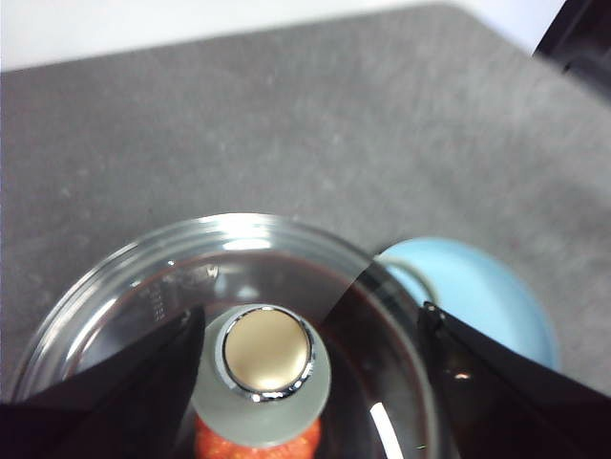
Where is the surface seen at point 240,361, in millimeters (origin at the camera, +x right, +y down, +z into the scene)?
(-32, 58, 191)

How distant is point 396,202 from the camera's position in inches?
21.24

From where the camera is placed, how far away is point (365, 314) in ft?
0.962

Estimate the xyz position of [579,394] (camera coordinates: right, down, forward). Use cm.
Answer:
(4.8, 3.0, 7.9)

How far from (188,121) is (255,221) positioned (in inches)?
11.99

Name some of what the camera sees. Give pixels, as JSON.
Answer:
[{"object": "domed glass lid", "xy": [229, 316]}]

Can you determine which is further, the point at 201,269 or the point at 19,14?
the point at 19,14

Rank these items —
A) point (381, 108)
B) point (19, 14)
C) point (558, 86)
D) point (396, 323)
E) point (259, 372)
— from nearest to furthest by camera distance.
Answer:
1. point (259, 372)
2. point (396, 323)
3. point (19, 14)
4. point (381, 108)
5. point (558, 86)

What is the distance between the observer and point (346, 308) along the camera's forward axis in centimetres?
30.1

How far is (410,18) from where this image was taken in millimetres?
847

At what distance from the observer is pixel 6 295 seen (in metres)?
0.381

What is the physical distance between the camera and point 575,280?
51.7 centimetres

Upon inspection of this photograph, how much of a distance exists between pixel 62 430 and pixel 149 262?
21.4 centimetres

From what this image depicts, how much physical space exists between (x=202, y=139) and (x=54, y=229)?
19.7cm

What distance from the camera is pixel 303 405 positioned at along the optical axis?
0.202 meters

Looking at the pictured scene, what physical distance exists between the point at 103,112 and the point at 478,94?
1.875 ft

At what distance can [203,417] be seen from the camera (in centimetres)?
19.6

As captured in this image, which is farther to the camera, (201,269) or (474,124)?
(474,124)
